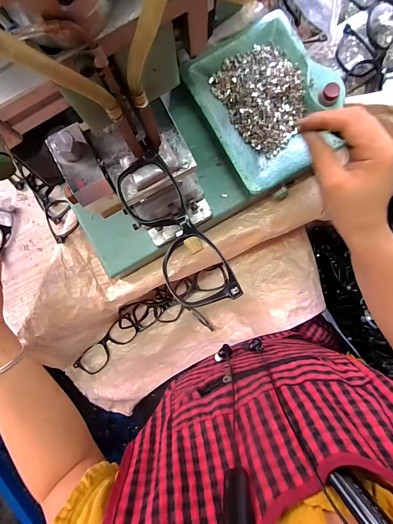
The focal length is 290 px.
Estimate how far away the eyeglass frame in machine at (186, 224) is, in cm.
22.5
